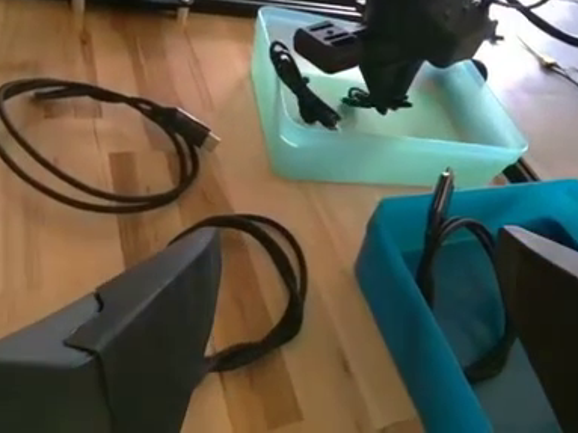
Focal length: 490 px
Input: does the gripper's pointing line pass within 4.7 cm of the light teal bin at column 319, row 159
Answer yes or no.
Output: No
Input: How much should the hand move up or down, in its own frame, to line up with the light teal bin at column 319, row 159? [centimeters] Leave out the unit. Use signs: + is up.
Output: -8.8
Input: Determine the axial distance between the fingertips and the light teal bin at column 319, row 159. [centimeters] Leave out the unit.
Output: 29.5
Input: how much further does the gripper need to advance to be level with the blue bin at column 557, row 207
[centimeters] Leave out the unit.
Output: 33.9
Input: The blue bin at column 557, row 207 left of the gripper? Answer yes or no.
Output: No
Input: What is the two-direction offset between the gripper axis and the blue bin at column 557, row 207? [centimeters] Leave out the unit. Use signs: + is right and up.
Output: 22.2, -15.5
